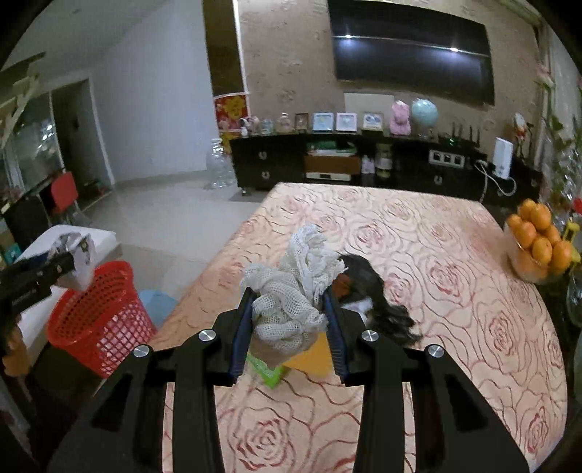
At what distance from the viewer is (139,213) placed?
172.3 centimetres

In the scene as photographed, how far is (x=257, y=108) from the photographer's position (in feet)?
5.37

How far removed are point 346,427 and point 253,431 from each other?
9.2 cm

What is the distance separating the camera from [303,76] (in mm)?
1391

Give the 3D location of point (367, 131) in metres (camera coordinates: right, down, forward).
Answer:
(0.463, -0.640, 1.164)

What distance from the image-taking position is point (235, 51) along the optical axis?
1.35 metres

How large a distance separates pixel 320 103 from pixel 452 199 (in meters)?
1.36

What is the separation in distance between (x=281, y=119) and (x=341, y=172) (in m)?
0.53

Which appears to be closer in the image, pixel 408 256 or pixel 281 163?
pixel 408 256

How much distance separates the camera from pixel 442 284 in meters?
0.29

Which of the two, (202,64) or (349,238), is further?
(202,64)

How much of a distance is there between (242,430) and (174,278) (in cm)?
95.2

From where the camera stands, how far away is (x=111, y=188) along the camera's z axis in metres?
2.83

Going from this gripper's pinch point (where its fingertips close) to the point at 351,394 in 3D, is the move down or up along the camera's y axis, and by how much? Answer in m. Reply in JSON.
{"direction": "down", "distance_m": 0.126}

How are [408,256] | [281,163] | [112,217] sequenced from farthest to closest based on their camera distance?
1. [112,217]
2. [281,163]
3. [408,256]

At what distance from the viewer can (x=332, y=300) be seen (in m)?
0.11

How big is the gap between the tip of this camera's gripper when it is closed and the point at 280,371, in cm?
12.6

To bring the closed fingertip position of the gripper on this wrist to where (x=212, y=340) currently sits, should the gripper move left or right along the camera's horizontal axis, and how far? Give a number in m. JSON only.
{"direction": "left", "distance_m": 0.029}

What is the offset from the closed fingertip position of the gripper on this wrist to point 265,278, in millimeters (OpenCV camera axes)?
(-14, -16, -12)

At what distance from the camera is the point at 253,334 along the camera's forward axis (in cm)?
10.7

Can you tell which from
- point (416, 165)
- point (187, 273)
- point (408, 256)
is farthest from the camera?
point (416, 165)

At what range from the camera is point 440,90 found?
3.379 ft

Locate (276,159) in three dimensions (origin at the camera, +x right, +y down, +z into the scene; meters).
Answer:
(-0.083, -0.527, 1.408)

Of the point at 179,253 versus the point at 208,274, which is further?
the point at 179,253

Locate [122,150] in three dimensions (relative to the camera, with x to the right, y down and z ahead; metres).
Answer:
(-2.367, -1.281, 2.359)

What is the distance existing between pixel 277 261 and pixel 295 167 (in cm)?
115.4

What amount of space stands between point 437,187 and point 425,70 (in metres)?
0.86
